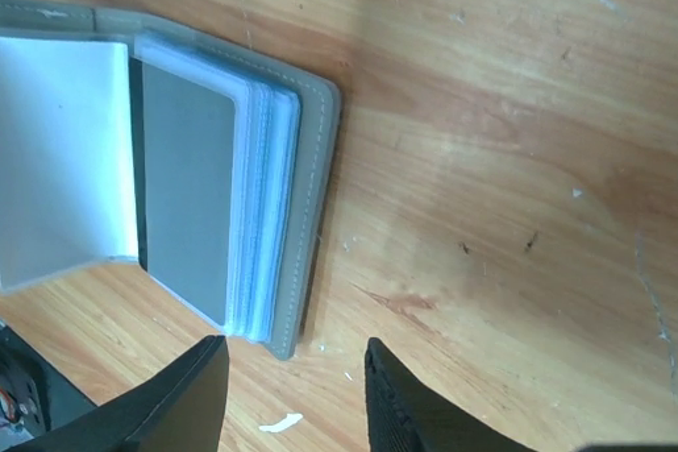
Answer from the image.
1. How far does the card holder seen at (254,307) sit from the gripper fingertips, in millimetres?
58 millimeters
